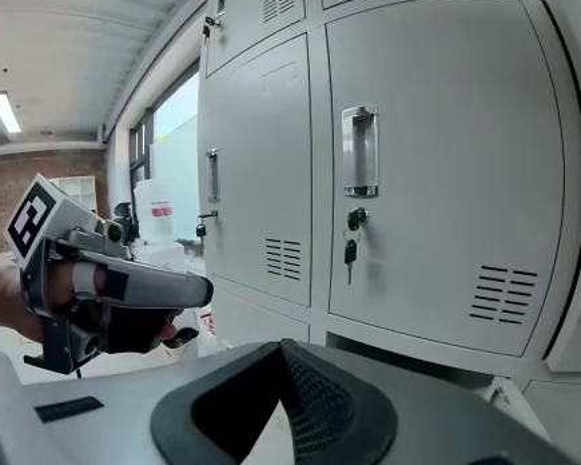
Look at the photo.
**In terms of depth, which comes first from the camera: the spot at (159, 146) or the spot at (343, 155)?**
the spot at (343, 155)

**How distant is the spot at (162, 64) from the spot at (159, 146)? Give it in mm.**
~944 mm

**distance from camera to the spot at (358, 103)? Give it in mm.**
~213 mm

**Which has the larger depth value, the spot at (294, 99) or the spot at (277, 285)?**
the spot at (277, 285)

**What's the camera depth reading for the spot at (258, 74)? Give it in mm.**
~287 mm

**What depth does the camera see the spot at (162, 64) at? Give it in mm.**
~1387 mm

